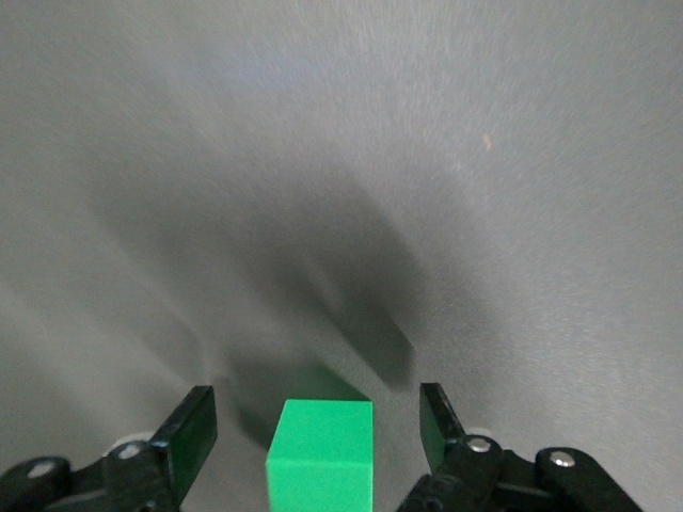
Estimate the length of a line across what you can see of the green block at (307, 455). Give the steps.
Real size ≈ 3.3 cm
Edge pixels: (268, 455), (372, 455)
Size in the image = 372 - 268 = 104 px
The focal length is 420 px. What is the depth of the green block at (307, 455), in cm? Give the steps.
Depth = focal length · real size / size in the image = 420 · 3.3 / 104 = 13.3 cm
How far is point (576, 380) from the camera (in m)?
0.154
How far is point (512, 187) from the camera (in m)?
0.138
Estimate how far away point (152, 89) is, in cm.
13.6
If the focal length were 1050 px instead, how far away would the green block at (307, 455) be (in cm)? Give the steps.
Depth = focal length · real size / size in the image = 1050 · 3.3 / 104 = 33.3 cm
